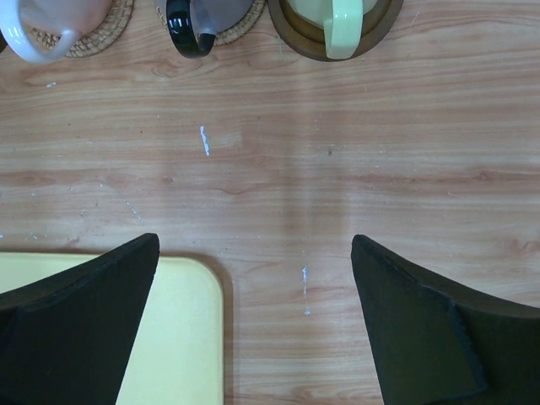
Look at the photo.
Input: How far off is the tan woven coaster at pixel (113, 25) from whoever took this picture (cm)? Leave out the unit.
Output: 28.7
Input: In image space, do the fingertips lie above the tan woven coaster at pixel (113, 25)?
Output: No
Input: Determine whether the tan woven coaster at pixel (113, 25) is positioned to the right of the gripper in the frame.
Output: No
